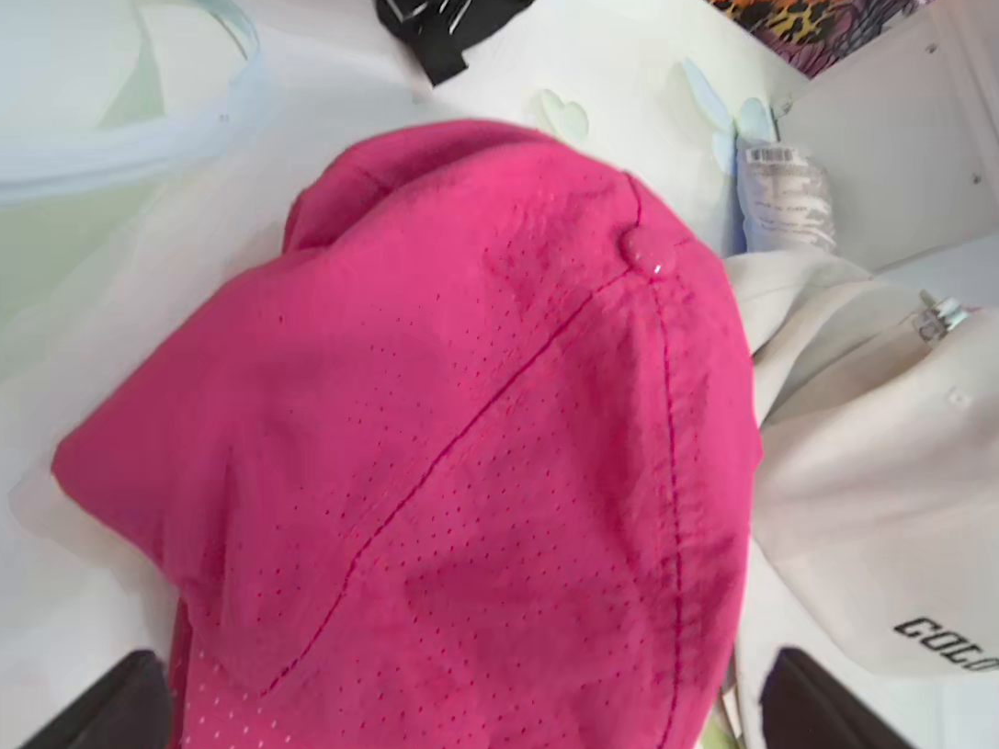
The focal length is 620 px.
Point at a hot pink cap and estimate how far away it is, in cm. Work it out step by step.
Location: (427, 456)
Edge pixels: (92, 512), (748, 512)
Apparent span = 748 - 92 = 656 px
Actual span: about 14.9 cm
Distance = focal length * actual span / apparent span = 620 * 14.9 / 656 = 14.1 cm
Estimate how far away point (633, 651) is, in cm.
14.3
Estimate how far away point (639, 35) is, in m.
0.40
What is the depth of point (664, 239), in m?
0.17
